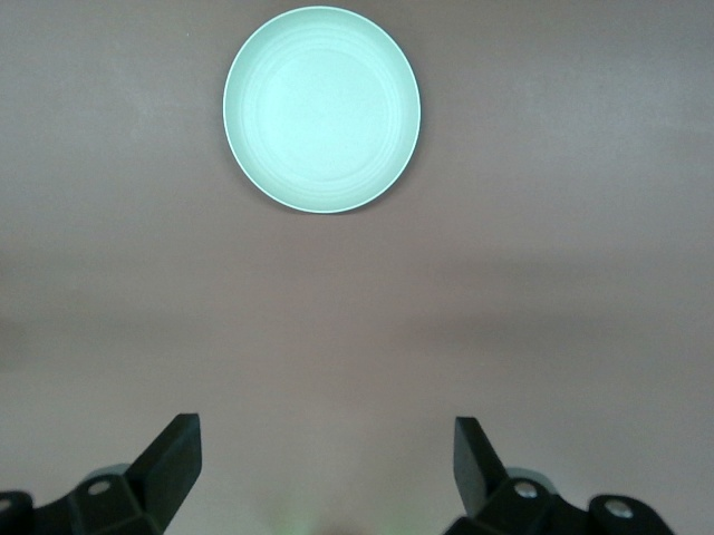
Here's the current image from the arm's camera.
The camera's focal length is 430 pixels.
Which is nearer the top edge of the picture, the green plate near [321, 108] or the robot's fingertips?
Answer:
The green plate near [321, 108].
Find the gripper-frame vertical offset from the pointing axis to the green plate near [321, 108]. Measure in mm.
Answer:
209 mm up.
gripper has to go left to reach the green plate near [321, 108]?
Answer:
Yes.
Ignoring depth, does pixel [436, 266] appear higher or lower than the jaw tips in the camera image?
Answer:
Higher.
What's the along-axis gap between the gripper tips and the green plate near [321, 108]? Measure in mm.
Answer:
375 mm.
